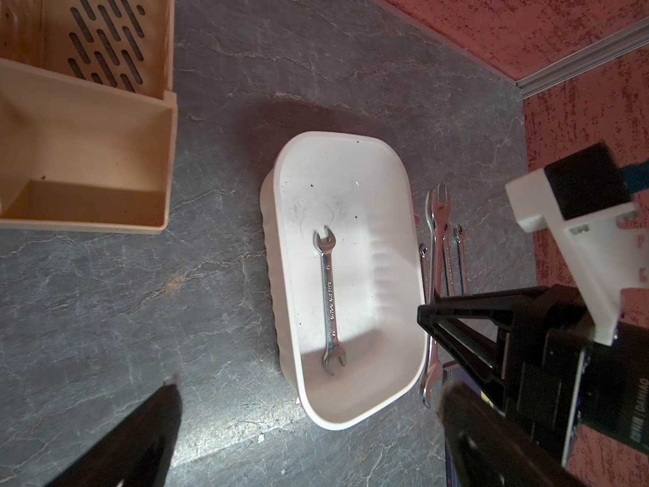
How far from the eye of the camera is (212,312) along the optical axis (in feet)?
0.805

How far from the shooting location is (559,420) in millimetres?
136

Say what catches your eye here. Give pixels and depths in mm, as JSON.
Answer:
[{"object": "tan slatted file rack", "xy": [51, 146], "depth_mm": 183}, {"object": "white storage box", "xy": [401, 235], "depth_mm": 320}, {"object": "smaller wrench", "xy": [329, 294], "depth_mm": 311}]

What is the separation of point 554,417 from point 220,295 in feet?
0.782

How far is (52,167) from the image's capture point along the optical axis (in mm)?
183

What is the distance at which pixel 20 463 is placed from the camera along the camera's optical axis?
0.562 feet

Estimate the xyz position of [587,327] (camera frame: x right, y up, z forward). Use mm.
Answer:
(136, -41, 149)

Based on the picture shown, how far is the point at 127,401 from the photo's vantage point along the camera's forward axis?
20.6 centimetres

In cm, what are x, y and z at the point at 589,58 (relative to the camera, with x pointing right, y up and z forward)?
(54.7, 35.9, 59.1)

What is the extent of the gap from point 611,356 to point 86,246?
0.333 meters

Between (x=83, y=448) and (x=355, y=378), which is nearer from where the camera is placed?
(x=83, y=448)

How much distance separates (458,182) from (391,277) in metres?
0.248

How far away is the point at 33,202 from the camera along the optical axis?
0.577 ft

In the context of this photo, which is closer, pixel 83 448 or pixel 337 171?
pixel 83 448

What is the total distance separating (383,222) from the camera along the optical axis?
0.338 meters

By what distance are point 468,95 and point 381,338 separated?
0.450m

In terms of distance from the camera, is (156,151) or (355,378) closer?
(156,151)

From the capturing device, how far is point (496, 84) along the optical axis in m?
0.582
